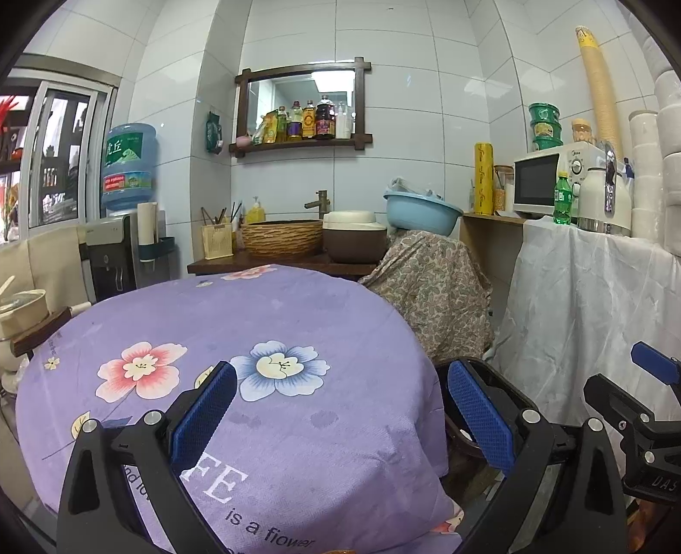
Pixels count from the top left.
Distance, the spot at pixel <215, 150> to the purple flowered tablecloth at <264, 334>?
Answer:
1.08 metres
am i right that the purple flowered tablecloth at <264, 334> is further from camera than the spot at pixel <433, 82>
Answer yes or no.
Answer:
No
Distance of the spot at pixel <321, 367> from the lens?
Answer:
0.34 metres
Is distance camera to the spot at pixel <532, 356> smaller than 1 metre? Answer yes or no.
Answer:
Yes
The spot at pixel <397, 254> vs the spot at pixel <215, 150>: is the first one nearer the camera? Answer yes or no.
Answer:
Yes
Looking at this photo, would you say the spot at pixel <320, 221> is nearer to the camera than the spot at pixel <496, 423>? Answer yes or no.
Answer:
No
